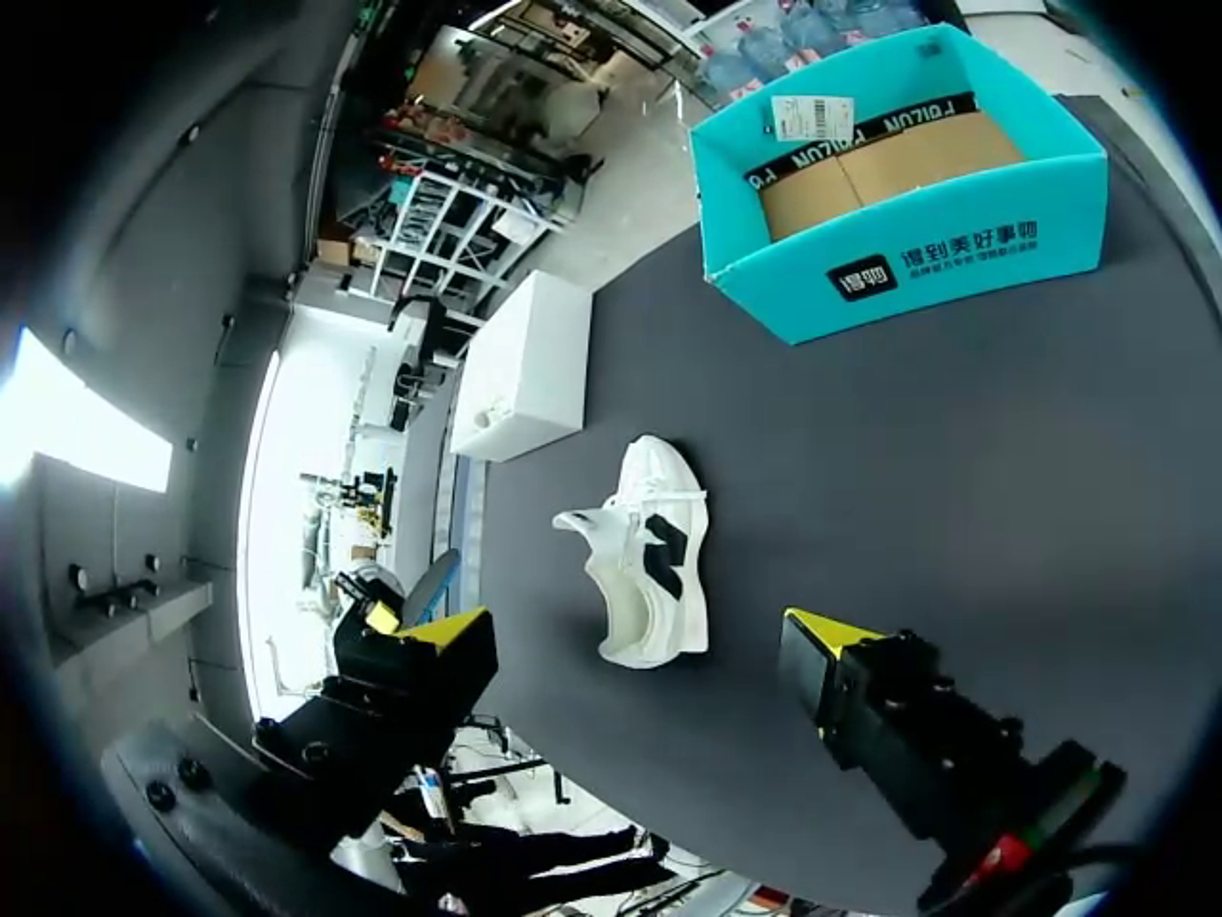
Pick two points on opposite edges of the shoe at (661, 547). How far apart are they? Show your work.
Physical size ≈ 14.6 cm
Endpoints: (588, 574), (705, 532)
Size in pixels = √((705 - 588)² + (574 - 532)²) = 124 px
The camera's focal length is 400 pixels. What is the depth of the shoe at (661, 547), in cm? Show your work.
Distance from the camera = focal length · physical size / size in pixels = 400 · 14.6 / 124 = 47.1 cm
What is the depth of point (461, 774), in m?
1.440
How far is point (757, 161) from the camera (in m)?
0.419
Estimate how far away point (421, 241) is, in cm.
305.4
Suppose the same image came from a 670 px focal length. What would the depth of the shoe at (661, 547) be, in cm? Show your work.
Distance from the camera = focal length · physical size / size in pixels = 670 · 14.6 / 124 = 78.9 cm
